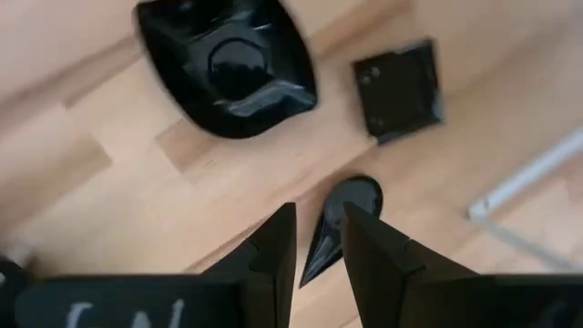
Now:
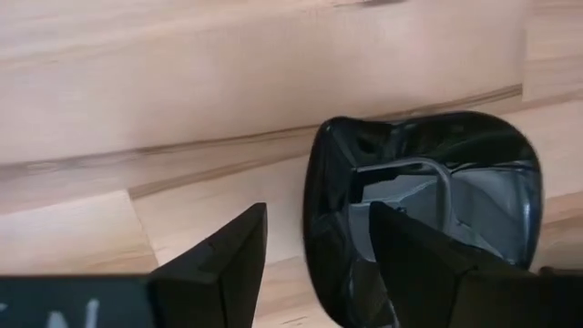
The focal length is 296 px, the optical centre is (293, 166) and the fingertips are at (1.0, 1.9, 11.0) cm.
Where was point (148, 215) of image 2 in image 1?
[84, 119]
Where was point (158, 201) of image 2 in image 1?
[85, 106]
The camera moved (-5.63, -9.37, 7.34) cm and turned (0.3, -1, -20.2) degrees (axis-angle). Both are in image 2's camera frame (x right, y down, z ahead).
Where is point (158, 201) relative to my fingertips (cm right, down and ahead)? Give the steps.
Match in image 1: (85, 106)
Lens distortion: small
Without the rotation = (85, 106) rotated by (-0.3, 1, 20.2) degrees = (125, 42)
Parallax in y = 42 - 201 = -159 px
Pixels from centre = 42 - 166 = -124 px
Depth = (focal length * move down - pixels from centre * move ahead) / parallax = (296 * (-9.37) - (-124) * 7.34) / (-159) = (-2773.52 - (-910.16)) / (-159) = -1863.36 / (-159) = 11.7 cm
Right of the camera = (x - centre x) * depth / focal length = (158 - 293) * 11.7 / 296 = -5.3 cm
Down from the camera = (y - centre y) * depth / focal length = (201 - 166) * 11.7 / 296 = 1.4 cm
From the fingertips = (right, down, depth) - fingertips = (-5.3, 1.4, 11.7) - (1.0, 1.9, 11.0) = (-6.3, -0.5, 0.7) cm
Between the fingers? no
